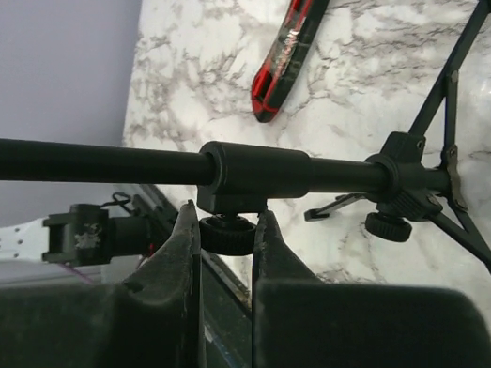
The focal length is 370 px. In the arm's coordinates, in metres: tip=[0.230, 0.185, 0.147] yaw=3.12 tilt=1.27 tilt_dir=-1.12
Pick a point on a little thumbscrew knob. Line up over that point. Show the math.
Little thumbscrew knob: pixel (227, 236)
Where the gripper would land: (235, 215)
Gap right in the picture ~ 0.028 m, after correcting for the viewing angle (in raw pixels, the point is left of the landing spot)
Gap up in the picture ~ -0.006 m
Picture right, in the arm's axes = (cos(yaw), sin(yaw)) = (cos(3.12), sin(3.12)) = (-1.000, 0.022)
Picture up, in the arm's axes = (-sin(yaw), cos(yaw)) = (-0.022, -1.000)
Move = gap right * picture right + gap up * picture up = 0.028 * (-1.000, 0.022) + (-0.006) * (-0.022, -1.000) = (-0.028, 0.007) m
New position = tip + move = (0.230, 0.185) + (-0.028, 0.007) = (0.202, 0.192) m
Length of the move = sqrt((-0.028)**2 + 0.007**2) = 0.029 m
Lined up before moving (within 0.02 m)? 0.029 >= 0.02, so no
